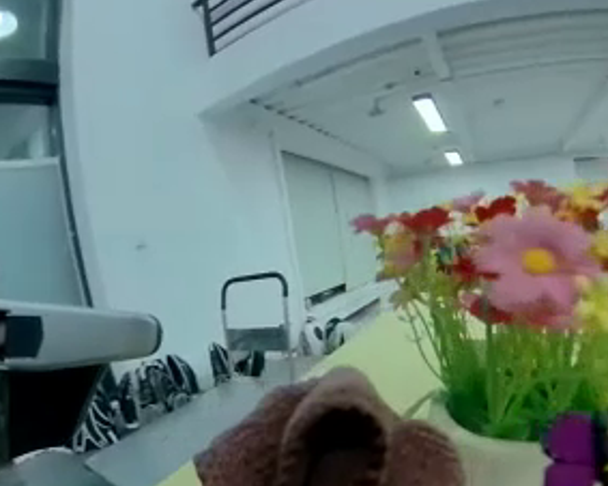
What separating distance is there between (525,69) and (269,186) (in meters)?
3.020

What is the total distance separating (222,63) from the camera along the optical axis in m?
2.842

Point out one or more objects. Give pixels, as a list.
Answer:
- pot [497, 478]
- cloth [319, 474]

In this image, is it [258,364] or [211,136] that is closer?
[258,364]

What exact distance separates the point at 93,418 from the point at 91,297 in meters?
0.912

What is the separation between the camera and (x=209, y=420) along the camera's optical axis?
4.705 feet

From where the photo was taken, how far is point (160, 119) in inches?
104.35

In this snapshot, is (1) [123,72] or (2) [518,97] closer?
(1) [123,72]

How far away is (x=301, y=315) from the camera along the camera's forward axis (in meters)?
3.891

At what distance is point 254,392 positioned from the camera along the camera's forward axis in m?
1.756

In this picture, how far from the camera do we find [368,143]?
18.087 feet

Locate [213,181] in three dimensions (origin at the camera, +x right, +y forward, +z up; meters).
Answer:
(-0.834, 3.075, 0.592)

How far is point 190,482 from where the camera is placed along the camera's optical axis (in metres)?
0.207

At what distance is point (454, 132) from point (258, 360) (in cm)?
452.9

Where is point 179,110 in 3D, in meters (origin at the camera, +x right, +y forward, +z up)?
(-1.073, 2.830, 1.203)

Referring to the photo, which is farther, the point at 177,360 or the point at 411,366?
the point at 177,360

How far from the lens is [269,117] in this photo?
12.771 feet

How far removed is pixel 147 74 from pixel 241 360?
2.461 meters
